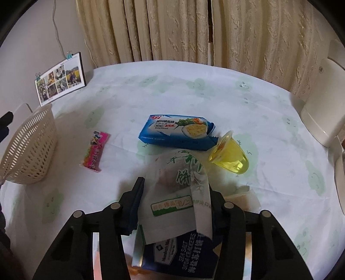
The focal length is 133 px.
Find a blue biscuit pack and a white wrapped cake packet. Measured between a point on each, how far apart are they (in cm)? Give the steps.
Blue biscuit pack: at (177, 134), depth ≈ 15.6 cm
White wrapped cake packet: at (177, 189), depth ≈ 9.5 cm
Gap across the image ≈ 4.7 cm
Depth gap = 15.6 - 9.5 = 6.1 cm
Distance = √(gap across the image² + depth gap²) = √(4.7² + 6.1²) = 7.7 cm
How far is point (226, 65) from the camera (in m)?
0.610
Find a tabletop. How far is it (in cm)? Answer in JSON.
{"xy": [151, 86], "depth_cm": 28.7}
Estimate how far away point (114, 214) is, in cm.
6.7
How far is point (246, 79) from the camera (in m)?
0.271
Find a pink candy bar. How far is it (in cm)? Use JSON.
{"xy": [96, 150], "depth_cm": 16.3}
